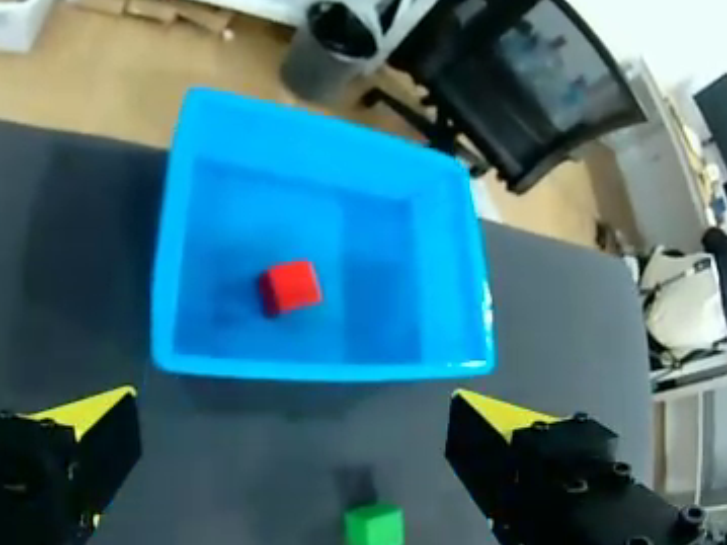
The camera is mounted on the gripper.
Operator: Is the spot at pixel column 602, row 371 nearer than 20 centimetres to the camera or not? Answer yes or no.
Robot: no
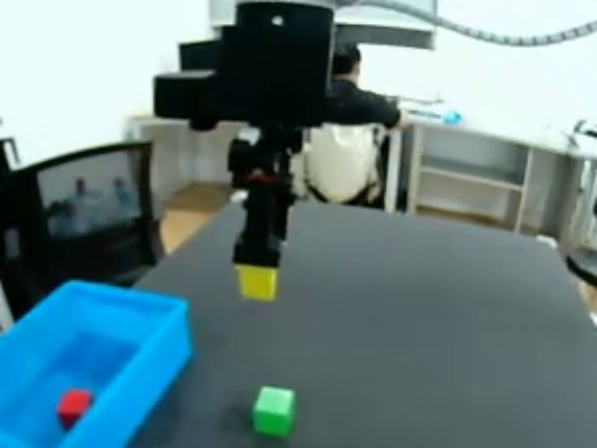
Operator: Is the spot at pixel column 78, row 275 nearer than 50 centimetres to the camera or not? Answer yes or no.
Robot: no
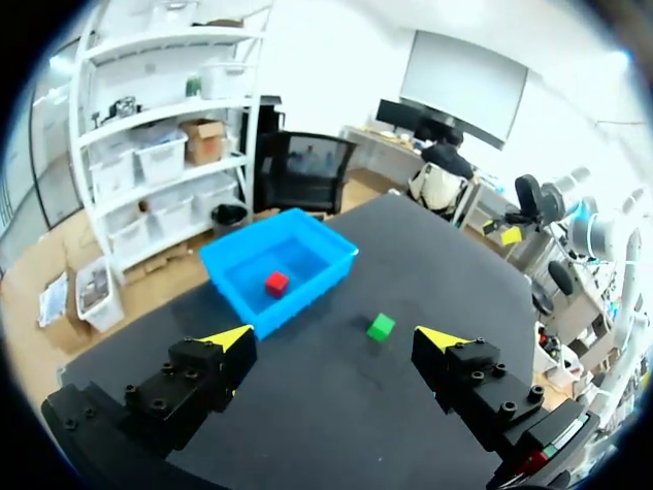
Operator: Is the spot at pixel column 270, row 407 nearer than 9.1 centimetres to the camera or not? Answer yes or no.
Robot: no
